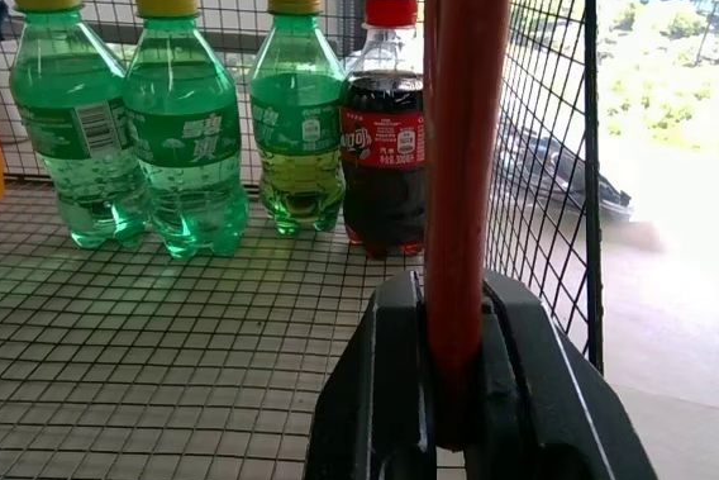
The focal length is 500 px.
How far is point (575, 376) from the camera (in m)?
0.062
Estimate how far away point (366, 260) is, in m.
0.334
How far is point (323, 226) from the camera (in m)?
0.356
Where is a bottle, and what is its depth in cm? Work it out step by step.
Position in the image: (181, 89)
Endpoints: (129, 123), (237, 111)
Span in the image = sqrt((237 - 129)^2 + (123 - 111)^2) = 109 px
Physical span ≈ 5.9 cm
Distance = focal length * physical span / span in the image = 500 * 5.9 / 109 = 27.1 cm
